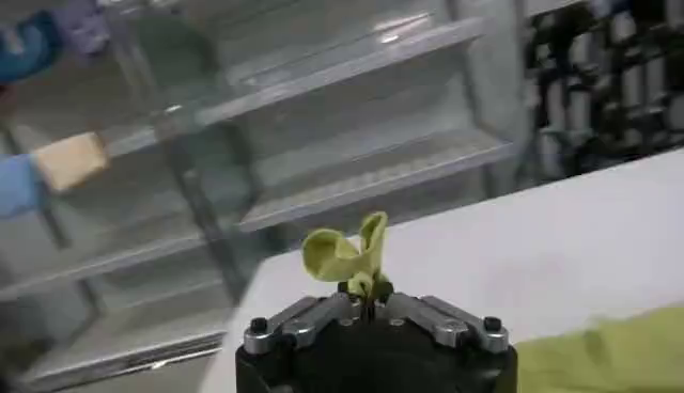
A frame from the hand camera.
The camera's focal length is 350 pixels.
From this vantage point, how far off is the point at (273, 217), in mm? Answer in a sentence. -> The camera sees the point at (273, 217) at a depth of 1134 mm.
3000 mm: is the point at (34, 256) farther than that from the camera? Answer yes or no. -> no
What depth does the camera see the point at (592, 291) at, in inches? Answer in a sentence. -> The point at (592, 291) sits 14.7 in from the camera.
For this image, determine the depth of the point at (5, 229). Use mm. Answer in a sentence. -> The point at (5, 229) is at a depth of 1534 mm.
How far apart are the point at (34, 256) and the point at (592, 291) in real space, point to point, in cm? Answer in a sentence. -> As the crow flies, the point at (34, 256) to the point at (592, 291) is 204.6 cm.
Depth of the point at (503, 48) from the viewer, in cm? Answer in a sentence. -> The distance between the lens and the point at (503, 48) is 111.4 cm.
